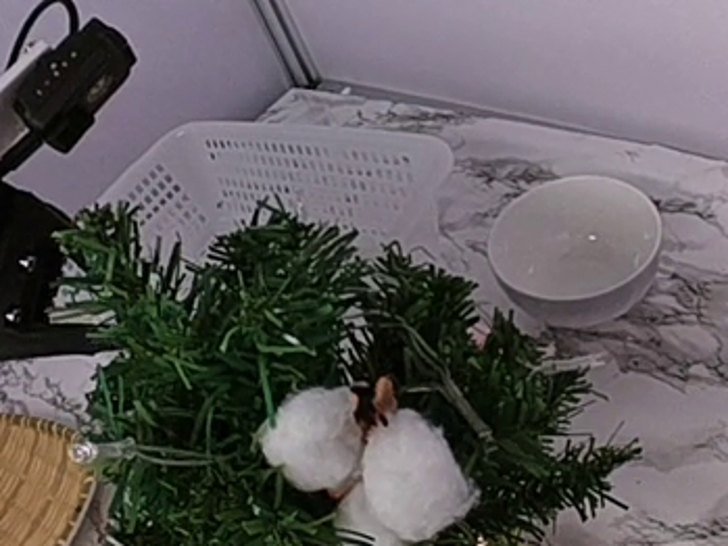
[request] The point at (464, 78) or the white bowl at (574, 246), which one's closer?
[reply] white bowl at (574, 246)
[request] Which one is deeper in the image, the point at (512, 105) or the point at (708, 103)?
[reply] point at (512, 105)
[request] how far away is the point at (449, 84) from the camera in this shot
I need it in metres. Number only.
[reply] 0.757
[request] How far is the point at (178, 13) from where the picture was taken (metres)? Number only.
[reply] 0.802
[request] Distance of the white bowl at (574, 246) relative to the point at (178, 13) (metres)? Number only.
[reply] 0.561
[request] Give me the depth of the point at (316, 115). I need it in metres. Number only.
[reply] 0.839
[request] Determine the distance from the point at (316, 115) to the point at (708, 103). I need it in metres. Number only.
[reply] 0.461
